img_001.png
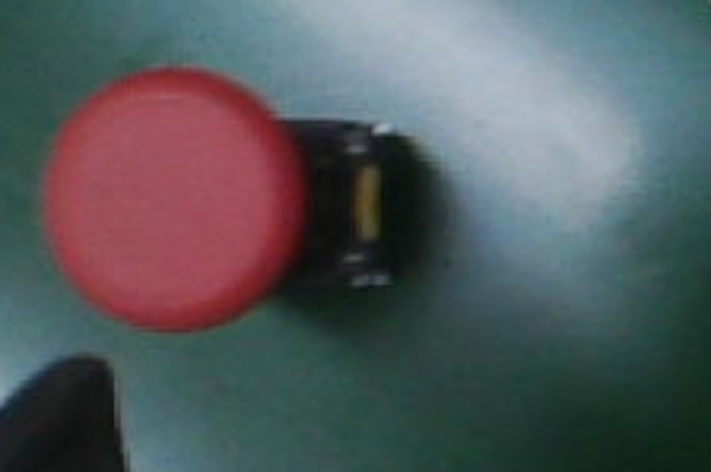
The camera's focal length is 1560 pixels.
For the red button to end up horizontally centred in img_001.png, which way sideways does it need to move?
right
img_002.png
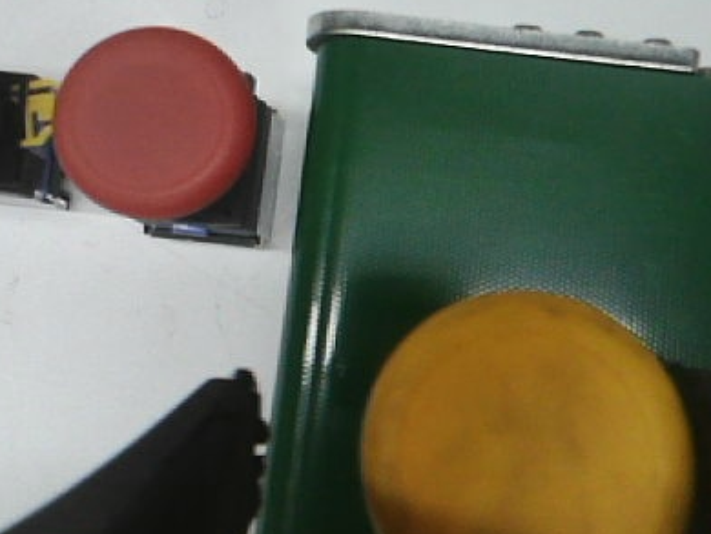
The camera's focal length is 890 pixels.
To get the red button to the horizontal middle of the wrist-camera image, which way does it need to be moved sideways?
right
